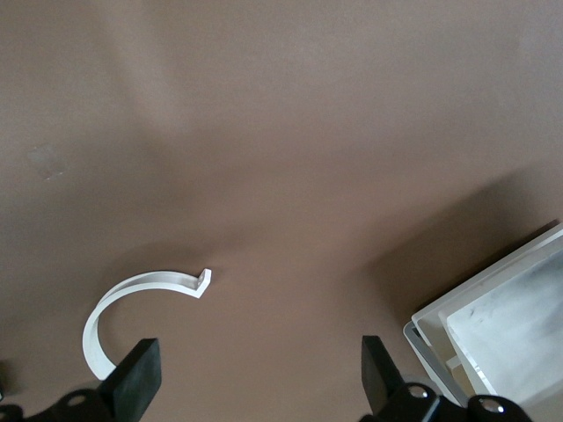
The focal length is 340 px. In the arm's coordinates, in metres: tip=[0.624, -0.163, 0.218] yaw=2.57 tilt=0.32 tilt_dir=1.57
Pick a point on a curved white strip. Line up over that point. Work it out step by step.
Curved white strip: pixel (167, 280)
Where the gripper would land: (237, 201)
Offset right in the image: about -0.085 m
Offset up in the image: about -0.083 m
Image right, in the arm's axes = (cos(yaw), sin(yaw)) = (cos(2.57), sin(2.57)) = (-0.841, 0.541)
Image up, in the arm's axes = (-sin(yaw), cos(yaw)) = (-0.541, -0.841)
Move = offset right * image right + offset up * image up = -0.085 * (-0.841, 0.541) + (-0.083) * (-0.541, -0.841) = (0.116, 0.024) m
New position = tip + move = (0.624, -0.163) + (0.116, 0.024) = (0.740, -0.139) m
Distance to move = sqrt(0.116^2 + 0.024^2) = 0.118 m
Lined up to begin with (within 0.02 m)? 0.118 >= 0.02, so no
